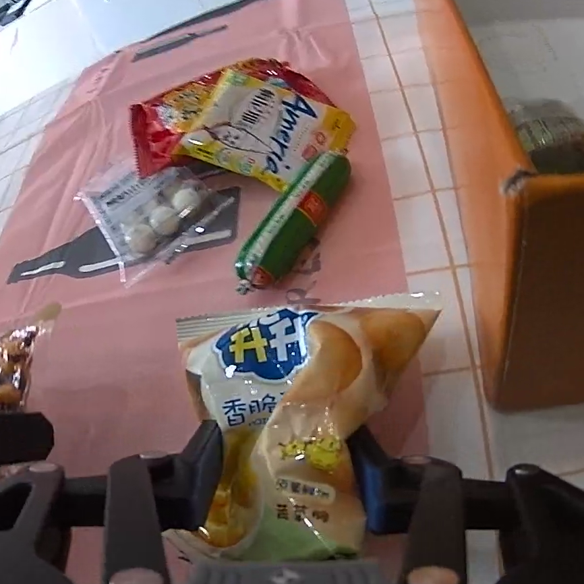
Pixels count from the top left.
i wonder if the green sausage stick near (x=292, y=222) is wider than 0.95 centimeters
True or false? -> True.
